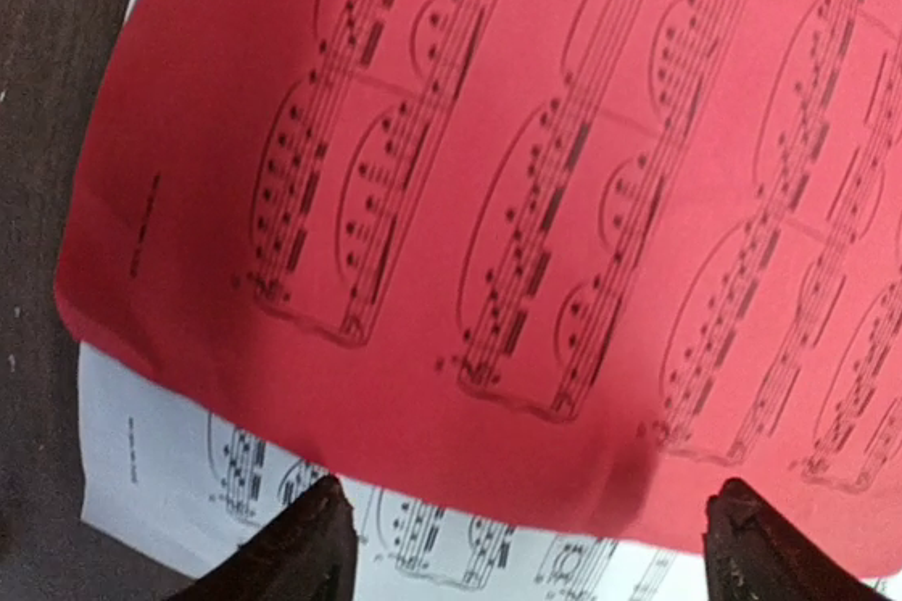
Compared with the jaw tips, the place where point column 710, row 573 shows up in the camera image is lower.
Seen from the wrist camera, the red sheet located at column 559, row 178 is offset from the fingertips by 0.5 centimeters to the right.
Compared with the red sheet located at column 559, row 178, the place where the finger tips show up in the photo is lower.
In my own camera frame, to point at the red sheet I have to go up.
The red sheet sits 10.4 centimeters from the camera.
